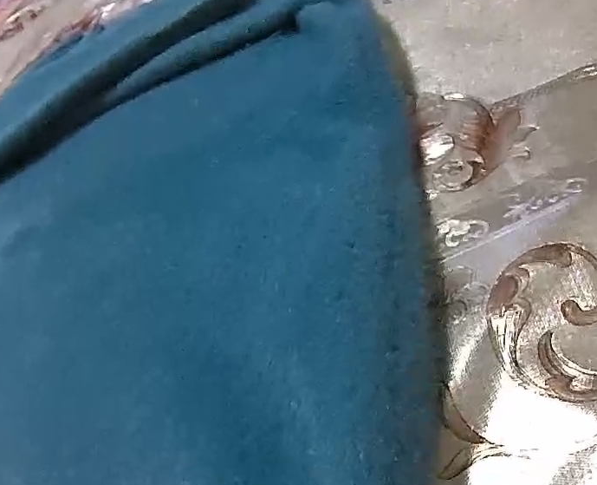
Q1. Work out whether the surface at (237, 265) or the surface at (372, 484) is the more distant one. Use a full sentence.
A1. Comparing the surface at (372, 484) and the surface at (237, 265), the more distant object is the surface at (237, 265).

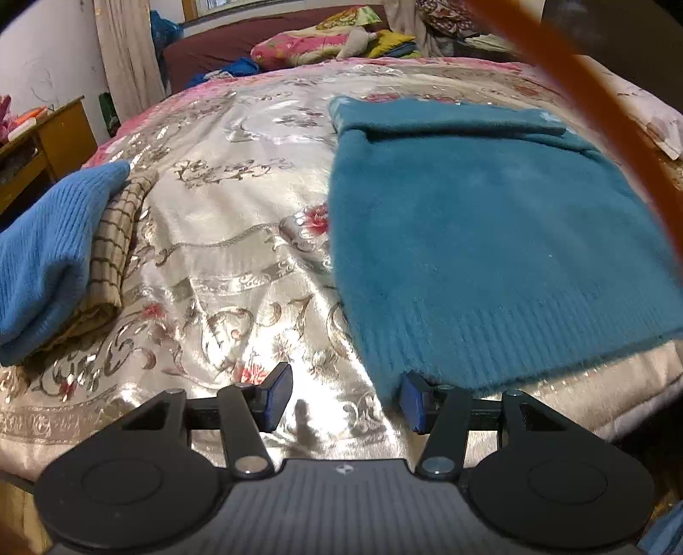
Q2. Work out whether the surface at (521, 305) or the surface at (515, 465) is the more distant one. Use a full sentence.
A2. Comparing the surface at (515, 465) and the surface at (521, 305), the more distant object is the surface at (521, 305).

